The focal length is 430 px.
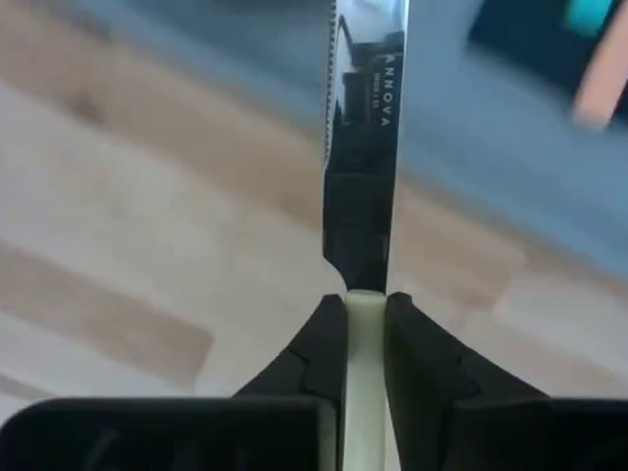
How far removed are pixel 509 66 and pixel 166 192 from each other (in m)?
0.20

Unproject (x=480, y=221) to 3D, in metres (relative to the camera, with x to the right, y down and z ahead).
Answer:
(0.096, -0.008, 0.242)

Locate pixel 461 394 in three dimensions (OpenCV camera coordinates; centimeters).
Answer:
(2.1, 2.2, 5.9)

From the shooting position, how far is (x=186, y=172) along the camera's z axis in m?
0.24

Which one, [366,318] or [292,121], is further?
[292,121]

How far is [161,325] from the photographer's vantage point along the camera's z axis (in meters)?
0.26

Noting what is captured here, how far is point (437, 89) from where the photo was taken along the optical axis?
0.22m

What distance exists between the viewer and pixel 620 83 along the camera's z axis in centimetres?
20.5

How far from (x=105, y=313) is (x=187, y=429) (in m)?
0.26

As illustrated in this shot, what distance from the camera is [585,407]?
0.04m

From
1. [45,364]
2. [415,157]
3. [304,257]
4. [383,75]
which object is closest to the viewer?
[383,75]

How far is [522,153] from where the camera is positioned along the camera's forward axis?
22.9 cm

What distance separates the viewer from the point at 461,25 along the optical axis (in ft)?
0.70

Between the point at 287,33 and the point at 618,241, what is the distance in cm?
20.9

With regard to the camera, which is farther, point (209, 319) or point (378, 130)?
point (209, 319)

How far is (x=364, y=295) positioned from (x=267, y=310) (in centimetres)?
16.9

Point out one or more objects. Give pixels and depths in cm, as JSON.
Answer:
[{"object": "knife", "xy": [363, 119], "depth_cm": 9.3}]

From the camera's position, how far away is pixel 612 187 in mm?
232
